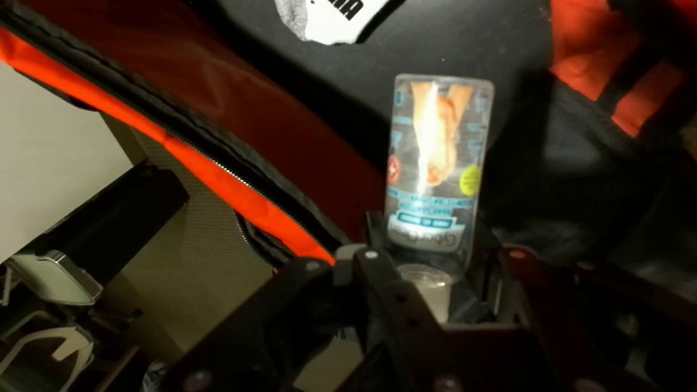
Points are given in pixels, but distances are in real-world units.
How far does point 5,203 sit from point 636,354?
1.51 m

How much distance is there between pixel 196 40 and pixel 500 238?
28.9 centimetres

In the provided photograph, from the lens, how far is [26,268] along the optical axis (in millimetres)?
1381

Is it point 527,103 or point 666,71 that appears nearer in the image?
point 666,71

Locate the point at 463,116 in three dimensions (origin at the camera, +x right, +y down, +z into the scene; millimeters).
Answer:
(37, -26, 131)

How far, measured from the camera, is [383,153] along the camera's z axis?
1.301ft

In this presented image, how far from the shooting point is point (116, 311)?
2520 millimetres

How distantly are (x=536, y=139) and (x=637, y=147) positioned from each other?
0.05 metres

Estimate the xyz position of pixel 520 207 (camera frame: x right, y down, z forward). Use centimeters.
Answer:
(11.2, 0.7, 26.5)

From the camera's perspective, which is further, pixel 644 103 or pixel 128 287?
pixel 128 287

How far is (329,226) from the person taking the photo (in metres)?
0.23

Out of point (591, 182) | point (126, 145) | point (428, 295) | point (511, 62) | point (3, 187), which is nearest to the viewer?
point (428, 295)

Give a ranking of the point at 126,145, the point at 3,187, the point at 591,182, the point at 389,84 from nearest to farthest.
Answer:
the point at 591,182 → the point at 389,84 → the point at 3,187 → the point at 126,145

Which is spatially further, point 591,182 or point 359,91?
point 359,91

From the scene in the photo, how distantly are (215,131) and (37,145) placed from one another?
1.31 meters

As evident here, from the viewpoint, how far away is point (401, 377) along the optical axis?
78 mm

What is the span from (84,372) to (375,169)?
3.11 metres

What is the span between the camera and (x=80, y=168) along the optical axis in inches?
53.55

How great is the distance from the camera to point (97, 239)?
138.2 cm

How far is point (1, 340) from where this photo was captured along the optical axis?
204.0 centimetres

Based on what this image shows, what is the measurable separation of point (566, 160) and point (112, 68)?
27.5cm

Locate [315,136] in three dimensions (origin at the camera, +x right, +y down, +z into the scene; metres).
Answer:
(-0.030, -0.051, 0.338)

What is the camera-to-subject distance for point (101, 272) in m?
1.42
